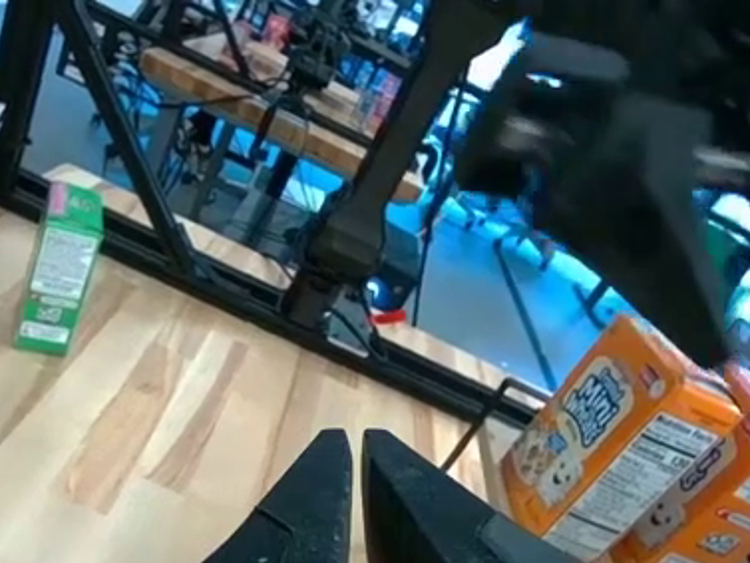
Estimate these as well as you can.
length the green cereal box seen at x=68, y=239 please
around 135mm

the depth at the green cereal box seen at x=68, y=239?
around 482mm

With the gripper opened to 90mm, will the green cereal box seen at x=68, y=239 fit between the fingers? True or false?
true

